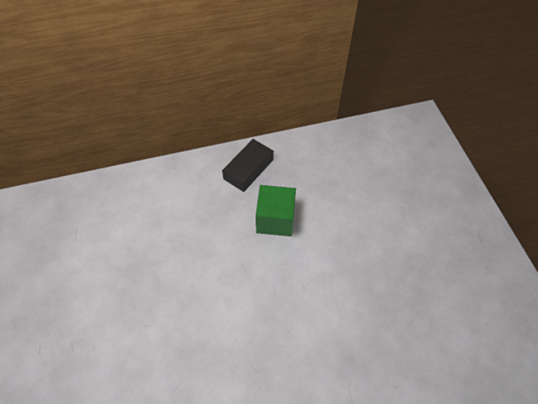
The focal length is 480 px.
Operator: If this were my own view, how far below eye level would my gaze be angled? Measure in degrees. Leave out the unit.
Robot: 58
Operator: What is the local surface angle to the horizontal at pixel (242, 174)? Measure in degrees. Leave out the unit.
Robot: 0
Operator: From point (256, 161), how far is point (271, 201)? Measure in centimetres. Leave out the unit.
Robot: 9.2
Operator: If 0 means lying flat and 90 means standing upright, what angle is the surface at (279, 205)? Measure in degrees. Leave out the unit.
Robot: 0
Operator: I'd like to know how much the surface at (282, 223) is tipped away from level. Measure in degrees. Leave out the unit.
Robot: 90
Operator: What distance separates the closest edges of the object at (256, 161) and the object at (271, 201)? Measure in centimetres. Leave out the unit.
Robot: 3.0
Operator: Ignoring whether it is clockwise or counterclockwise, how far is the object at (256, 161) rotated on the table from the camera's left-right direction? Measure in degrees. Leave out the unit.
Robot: 53
